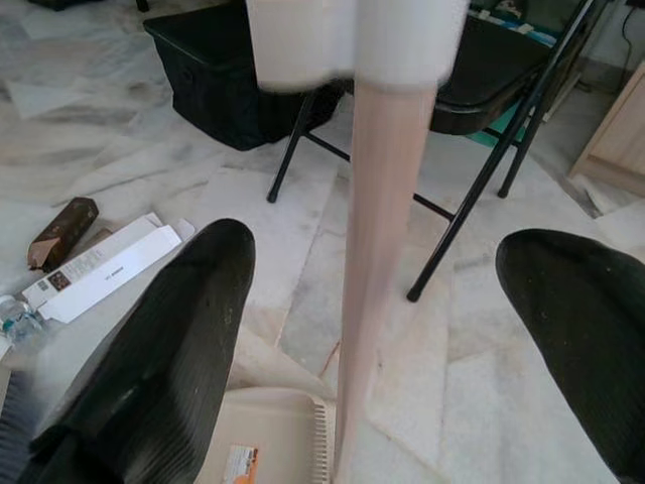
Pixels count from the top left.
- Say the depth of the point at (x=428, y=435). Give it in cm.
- Its depth is about 67.6 centimetres.
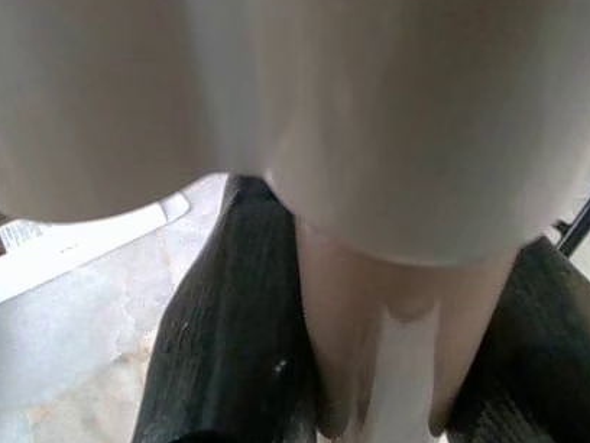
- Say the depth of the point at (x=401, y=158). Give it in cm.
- Its depth is about 5.9 centimetres.
